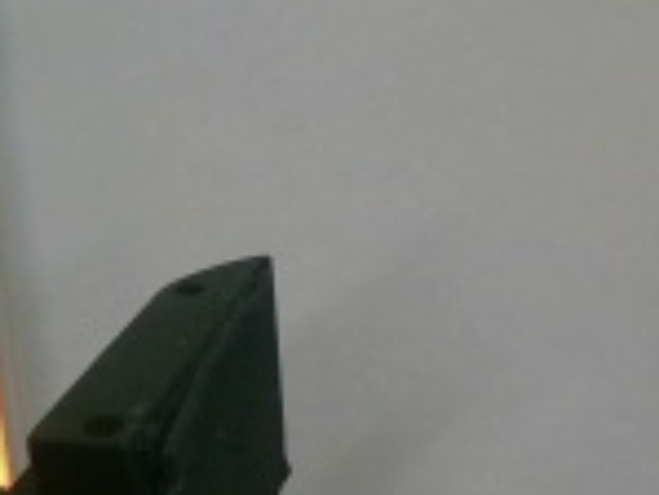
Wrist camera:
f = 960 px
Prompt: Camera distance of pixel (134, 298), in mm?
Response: 163 mm

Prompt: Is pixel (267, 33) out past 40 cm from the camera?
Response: nope

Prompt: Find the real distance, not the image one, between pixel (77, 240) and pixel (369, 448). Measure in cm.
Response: 5.9 cm

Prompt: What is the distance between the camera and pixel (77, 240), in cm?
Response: 16.6 cm

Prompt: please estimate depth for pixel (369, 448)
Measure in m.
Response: 0.158 m

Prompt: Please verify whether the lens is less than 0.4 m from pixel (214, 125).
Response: yep

